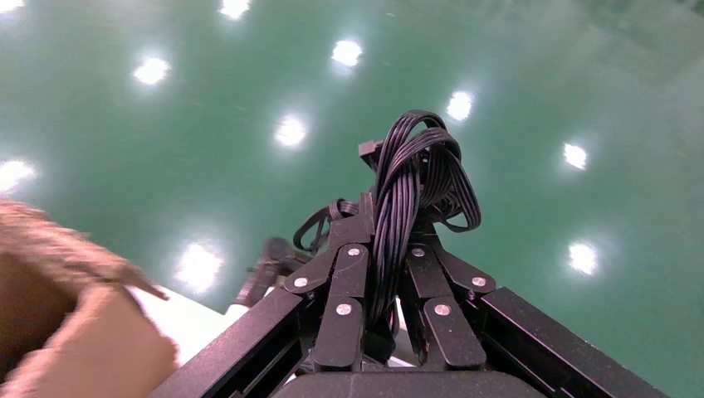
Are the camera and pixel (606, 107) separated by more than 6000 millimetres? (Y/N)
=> N
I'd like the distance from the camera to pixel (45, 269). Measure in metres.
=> 0.252 metres
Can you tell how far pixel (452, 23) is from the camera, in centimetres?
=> 264.9 centimetres
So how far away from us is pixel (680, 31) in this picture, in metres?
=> 3.094 metres
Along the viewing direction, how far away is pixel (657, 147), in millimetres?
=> 2387 millimetres
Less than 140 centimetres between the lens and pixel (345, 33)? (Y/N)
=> N
